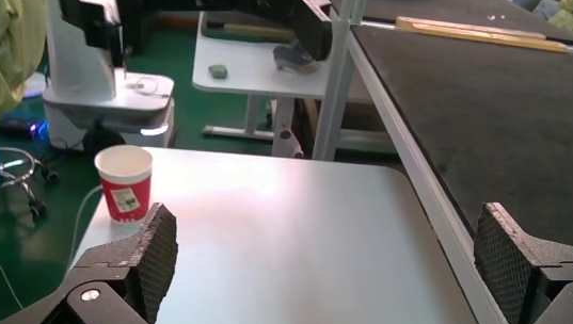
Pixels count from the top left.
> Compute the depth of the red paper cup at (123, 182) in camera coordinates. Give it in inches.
~27.8 in
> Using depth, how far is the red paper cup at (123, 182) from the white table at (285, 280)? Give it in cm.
~28.5 cm
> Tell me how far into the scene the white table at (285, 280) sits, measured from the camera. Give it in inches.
~26.6 in
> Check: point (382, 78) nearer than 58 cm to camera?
No
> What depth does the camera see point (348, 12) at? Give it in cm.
~111.2 cm
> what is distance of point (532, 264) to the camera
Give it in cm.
~11.1 cm
